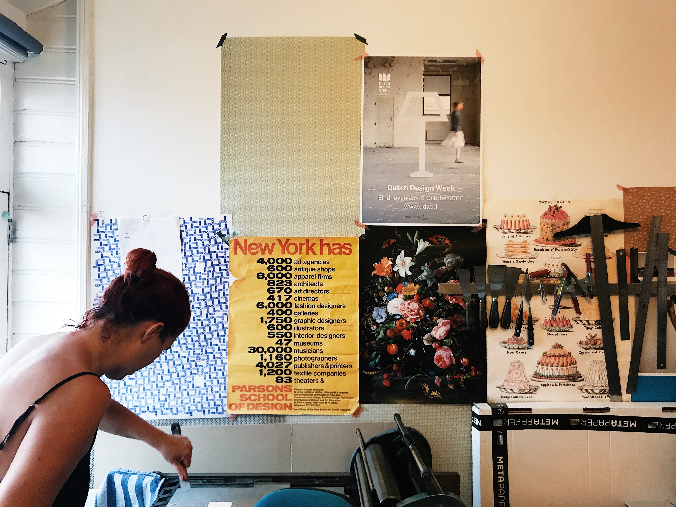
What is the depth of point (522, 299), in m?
1.575
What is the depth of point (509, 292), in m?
1.566
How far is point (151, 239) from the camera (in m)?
1.611
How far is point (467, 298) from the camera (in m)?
1.573
